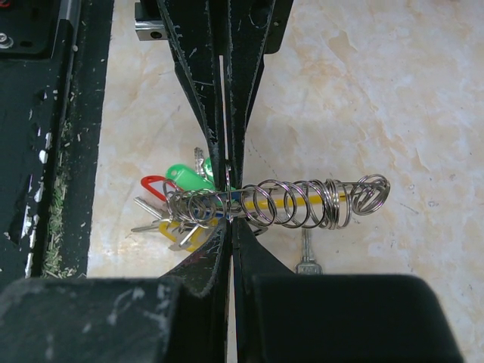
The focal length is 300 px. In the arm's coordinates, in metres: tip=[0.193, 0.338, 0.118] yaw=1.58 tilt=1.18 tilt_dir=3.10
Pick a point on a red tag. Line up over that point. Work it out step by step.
Red tag: pixel (152, 183)
Where the gripper would land: (221, 245)
Gap right in the image ≈ -0.061 m
Gap up in the image ≈ 0.054 m
Image right, in the arm's axes = (cos(yaw), sin(yaw)) = (cos(1.58), sin(1.58)) = (-0.009, 1.000)
Image up, in the arm's axes = (-sin(yaw), cos(yaw)) = (-1.000, -0.009)
Move = gap right × image right + gap up × image up = -0.061 × (-0.009, 1.000) + 0.054 × (-1.000, -0.009) = (-0.053, -0.061) m
Target = tip + move = (0.193, 0.338) + (-0.053, -0.061) = (0.140, 0.277) m
Distance to move = √((-0.053)² + (-0.061)²) = 0.081 m
Already lined up (within 0.02 m)? 0.081 ≥ 0.02, so no
